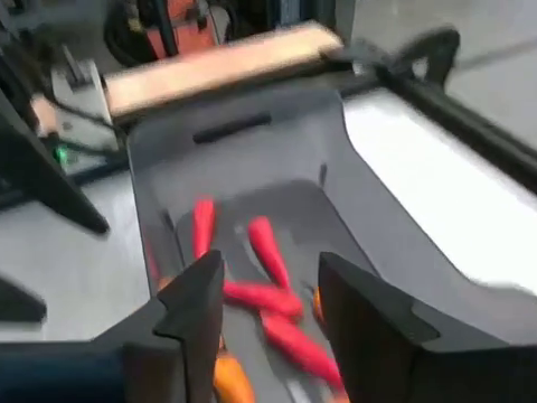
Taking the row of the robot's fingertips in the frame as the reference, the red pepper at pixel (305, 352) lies below it.
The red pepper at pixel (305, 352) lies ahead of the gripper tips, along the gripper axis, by 56 millimeters.
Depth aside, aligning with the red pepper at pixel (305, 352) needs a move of 24 millimeters to the right and 84 millimeters down.
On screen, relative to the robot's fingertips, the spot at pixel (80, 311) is lower.
